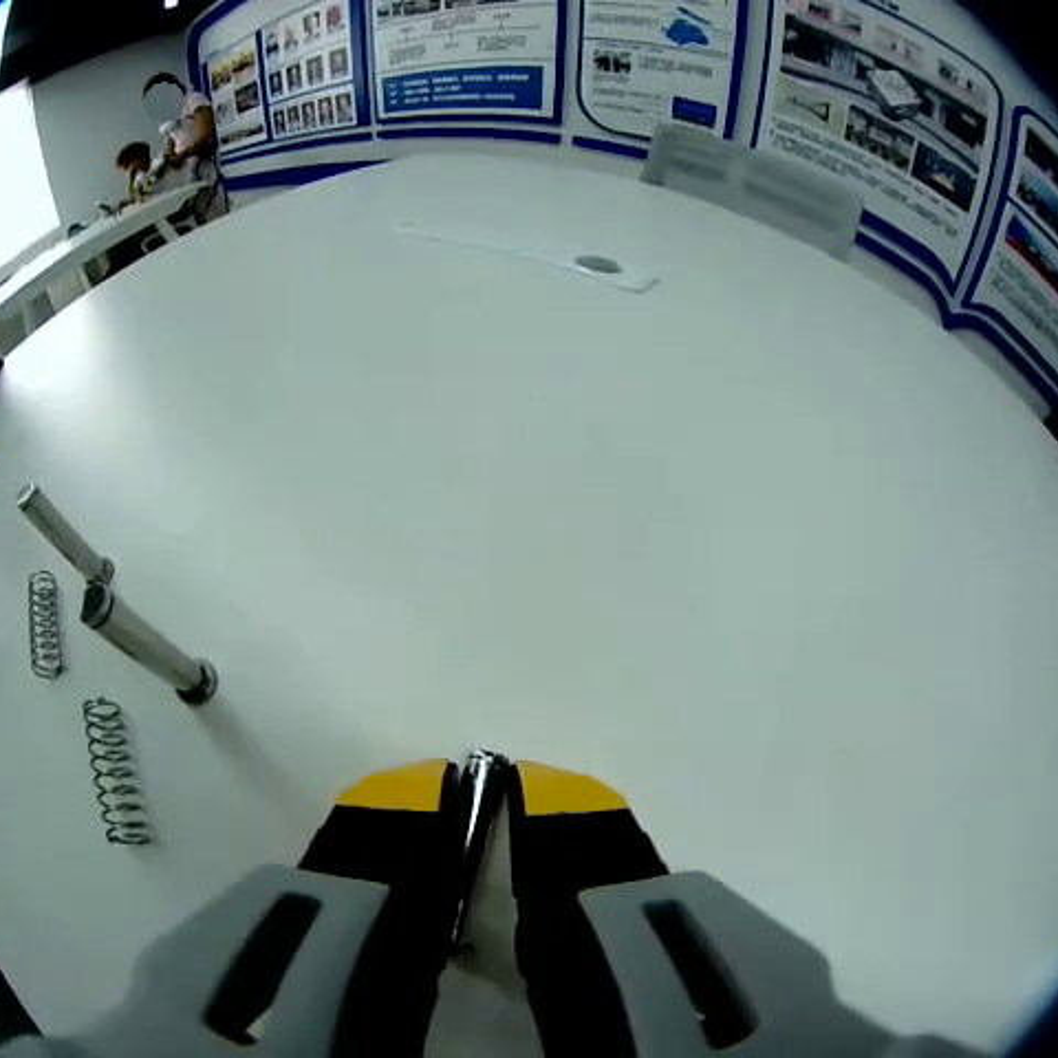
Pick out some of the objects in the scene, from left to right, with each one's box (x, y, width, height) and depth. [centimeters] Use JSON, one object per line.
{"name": "metal cylinder", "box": [82, 582, 136, 123], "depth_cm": 12.4}
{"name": "white chair", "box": [141, 203, 60, 50], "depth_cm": 142.5}
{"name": "white plastic strip", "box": [397, 223, 260, 70], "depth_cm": 32.0}

